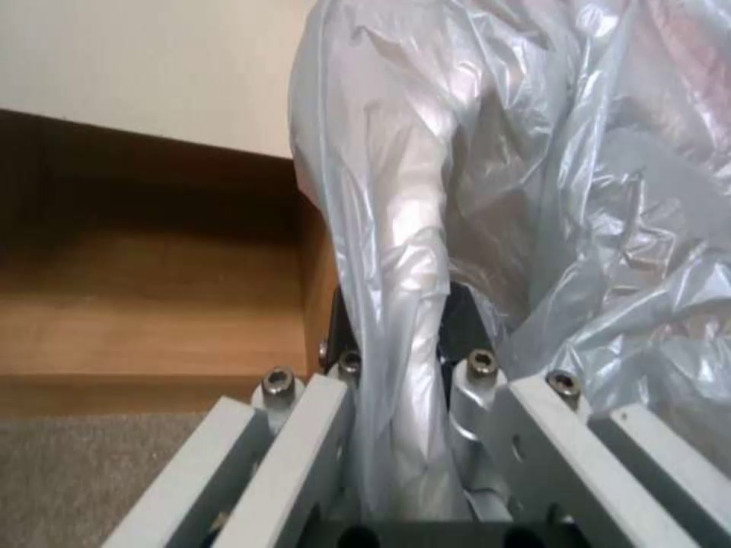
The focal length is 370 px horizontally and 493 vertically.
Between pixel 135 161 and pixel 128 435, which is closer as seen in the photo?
pixel 128 435

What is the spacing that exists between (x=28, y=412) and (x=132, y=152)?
0.296 metres

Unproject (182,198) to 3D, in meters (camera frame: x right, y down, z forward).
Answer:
(-0.287, -0.087, 0.574)

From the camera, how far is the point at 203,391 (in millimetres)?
415

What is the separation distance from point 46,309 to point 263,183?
314 mm

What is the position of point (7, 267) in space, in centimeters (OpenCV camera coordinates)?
(-40.8, -0.4, 41.6)

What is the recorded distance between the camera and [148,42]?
0.242 meters

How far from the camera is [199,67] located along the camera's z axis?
0.837ft

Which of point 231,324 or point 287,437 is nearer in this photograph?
point 287,437

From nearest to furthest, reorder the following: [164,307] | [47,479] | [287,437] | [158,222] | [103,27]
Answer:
[287,437], [103,27], [47,479], [164,307], [158,222]

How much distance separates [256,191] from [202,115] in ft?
1.171

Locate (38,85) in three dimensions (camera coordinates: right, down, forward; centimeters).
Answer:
(-21.5, -9.2, 24.0)

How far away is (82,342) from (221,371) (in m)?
0.143

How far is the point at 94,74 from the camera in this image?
244 millimetres

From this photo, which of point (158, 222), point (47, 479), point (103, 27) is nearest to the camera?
point (103, 27)

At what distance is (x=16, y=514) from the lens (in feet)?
1.112

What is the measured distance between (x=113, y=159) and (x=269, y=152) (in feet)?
1.305

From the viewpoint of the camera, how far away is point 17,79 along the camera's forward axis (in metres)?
0.236

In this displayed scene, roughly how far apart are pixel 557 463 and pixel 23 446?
49.8 centimetres

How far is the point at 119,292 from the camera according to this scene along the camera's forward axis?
1.426ft

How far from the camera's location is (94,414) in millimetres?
402

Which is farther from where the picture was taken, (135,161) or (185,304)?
(135,161)

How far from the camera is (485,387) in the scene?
95mm
